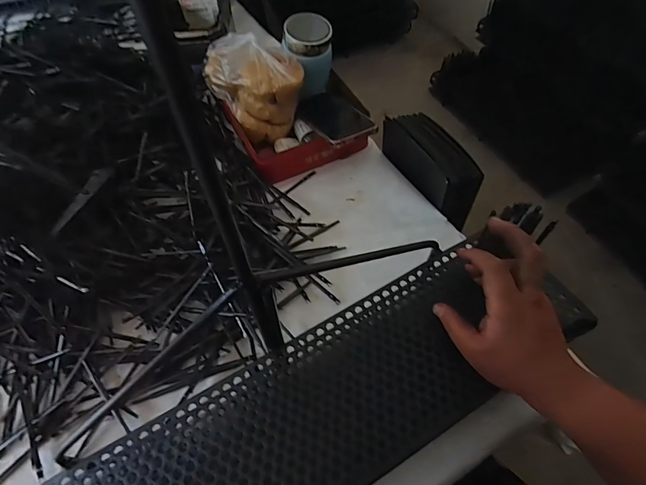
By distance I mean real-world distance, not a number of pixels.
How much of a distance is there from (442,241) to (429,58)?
49.27 inches

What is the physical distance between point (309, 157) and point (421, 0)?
1.372 meters

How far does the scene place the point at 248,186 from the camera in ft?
1.930

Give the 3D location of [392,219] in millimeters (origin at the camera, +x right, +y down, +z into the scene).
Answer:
(101, -33, 569)

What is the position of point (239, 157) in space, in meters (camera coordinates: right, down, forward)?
(-0.138, -0.140, 0.621)

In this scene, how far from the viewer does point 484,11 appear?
51.15 inches

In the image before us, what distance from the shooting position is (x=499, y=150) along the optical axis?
139.1 centimetres

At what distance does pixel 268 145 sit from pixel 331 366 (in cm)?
38.6

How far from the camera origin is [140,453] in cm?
33.6

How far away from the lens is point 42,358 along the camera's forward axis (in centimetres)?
42.5

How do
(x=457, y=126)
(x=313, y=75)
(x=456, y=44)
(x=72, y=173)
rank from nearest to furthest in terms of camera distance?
(x=72, y=173) < (x=313, y=75) < (x=457, y=126) < (x=456, y=44)

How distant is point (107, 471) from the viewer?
329mm

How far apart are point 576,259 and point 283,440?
103.2 centimetres

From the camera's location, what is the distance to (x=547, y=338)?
33.8 cm

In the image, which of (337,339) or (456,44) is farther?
(456,44)

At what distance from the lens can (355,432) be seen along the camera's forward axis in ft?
1.138

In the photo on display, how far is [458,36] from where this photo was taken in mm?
1466

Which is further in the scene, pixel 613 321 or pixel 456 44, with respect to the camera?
pixel 456 44

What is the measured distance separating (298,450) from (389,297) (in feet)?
0.572

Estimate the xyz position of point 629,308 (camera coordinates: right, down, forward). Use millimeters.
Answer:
(781, 168, 1025)

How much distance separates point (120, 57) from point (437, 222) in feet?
2.214

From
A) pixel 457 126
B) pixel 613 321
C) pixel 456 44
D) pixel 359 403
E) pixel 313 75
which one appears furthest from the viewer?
pixel 456 44

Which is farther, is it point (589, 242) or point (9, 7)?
point (589, 242)
